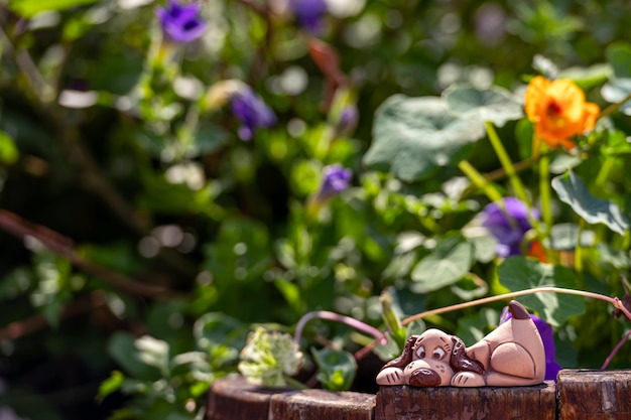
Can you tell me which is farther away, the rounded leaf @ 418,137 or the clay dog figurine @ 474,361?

the rounded leaf

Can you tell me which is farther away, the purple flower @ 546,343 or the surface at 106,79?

the surface at 106,79

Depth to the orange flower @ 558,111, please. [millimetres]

747 millimetres

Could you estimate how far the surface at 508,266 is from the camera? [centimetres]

73.1 centimetres

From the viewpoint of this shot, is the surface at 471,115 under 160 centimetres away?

yep

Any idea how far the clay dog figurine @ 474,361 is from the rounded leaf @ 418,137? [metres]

0.207 metres

